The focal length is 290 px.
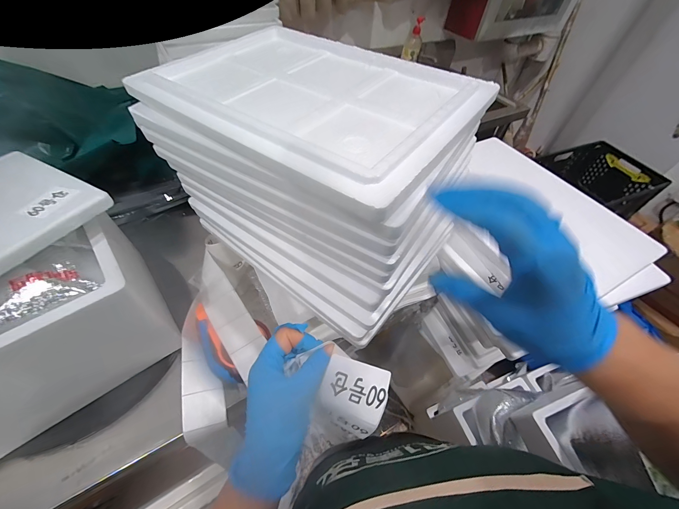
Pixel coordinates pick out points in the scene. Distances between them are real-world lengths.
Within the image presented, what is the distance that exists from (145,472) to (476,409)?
42.03 inches

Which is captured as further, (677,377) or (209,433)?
(209,433)

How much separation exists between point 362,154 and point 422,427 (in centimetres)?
123.6

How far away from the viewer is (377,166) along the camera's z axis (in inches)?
9.59

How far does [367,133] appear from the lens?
0.953 feet

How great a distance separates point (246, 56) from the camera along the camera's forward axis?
416 millimetres

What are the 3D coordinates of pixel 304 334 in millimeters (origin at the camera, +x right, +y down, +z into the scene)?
(-34, 77, 277)

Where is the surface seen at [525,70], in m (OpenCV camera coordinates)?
(1.181, -1.169, 1.816)

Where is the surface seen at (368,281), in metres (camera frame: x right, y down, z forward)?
(0.034, 0.032, 0.338)

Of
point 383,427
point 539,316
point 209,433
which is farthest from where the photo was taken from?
point 383,427

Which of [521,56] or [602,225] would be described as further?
[521,56]

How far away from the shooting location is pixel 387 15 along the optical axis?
1.243 meters

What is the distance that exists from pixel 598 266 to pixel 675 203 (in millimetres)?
1799

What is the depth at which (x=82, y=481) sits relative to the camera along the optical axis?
0.427 meters

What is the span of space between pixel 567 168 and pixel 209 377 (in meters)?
1.932

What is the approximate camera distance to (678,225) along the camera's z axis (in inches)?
43.04

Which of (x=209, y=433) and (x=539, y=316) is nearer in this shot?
(x=539, y=316)

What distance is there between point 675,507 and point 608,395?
67mm

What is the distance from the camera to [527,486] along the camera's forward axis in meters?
0.193

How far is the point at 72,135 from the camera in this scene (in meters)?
0.760

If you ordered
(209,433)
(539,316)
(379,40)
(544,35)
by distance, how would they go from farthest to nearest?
1. (544,35)
2. (379,40)
3. (209,433)
4. (539,316)

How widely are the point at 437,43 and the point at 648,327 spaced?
5.117 ft

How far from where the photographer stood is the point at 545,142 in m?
1.896
